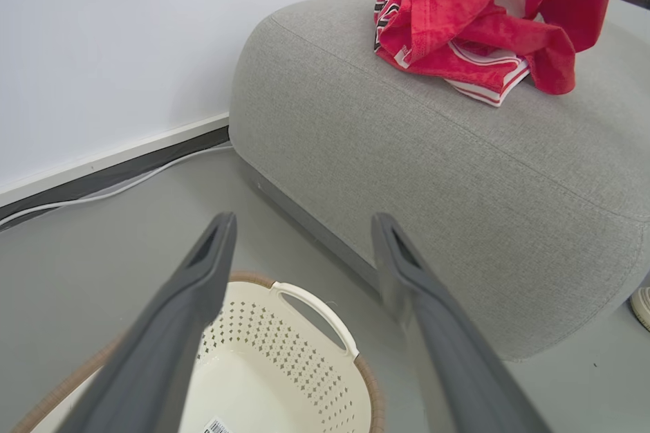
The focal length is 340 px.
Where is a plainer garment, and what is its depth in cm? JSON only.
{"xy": [481, 26], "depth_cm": 32.5}
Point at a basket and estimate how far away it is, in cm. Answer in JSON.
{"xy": [284, 396], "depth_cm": 39.2}
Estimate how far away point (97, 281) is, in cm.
43.6
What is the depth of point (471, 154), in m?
0.309
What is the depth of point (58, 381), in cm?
35.2
